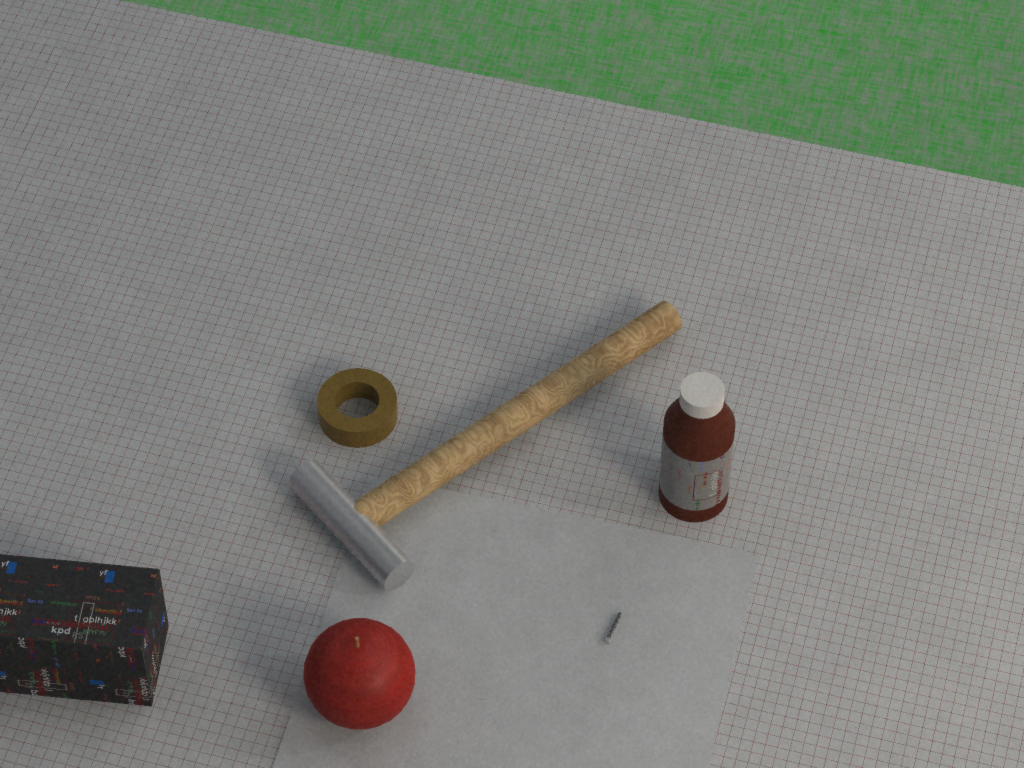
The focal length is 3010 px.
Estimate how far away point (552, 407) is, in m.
2.15
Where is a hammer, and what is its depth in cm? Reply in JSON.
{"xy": [467, 449], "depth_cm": 212.2}
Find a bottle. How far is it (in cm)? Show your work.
Location: (697, 450)
Edge pixels: (662, 443), (732, 450)
Size in the image = sqrt((732 - 662)^2 + (450 - 443)^2) = 70 px
True size: about 4.8 cm
Depth = focal length * true size / size in the image = 3010 * 4.8 / 70 = 206.4 cm
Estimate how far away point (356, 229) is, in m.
2.27
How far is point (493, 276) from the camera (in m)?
2.25
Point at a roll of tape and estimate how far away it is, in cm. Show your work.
Location: (362, 426)
Edge pixels: (318, 408), (396, 408)
Size in the image = 396 - 318 = 78 px
True size: about 5.6 cm
Depth = focal length * true size / size in the image = 3010 * 5.6 / 78 = 216.1 cm
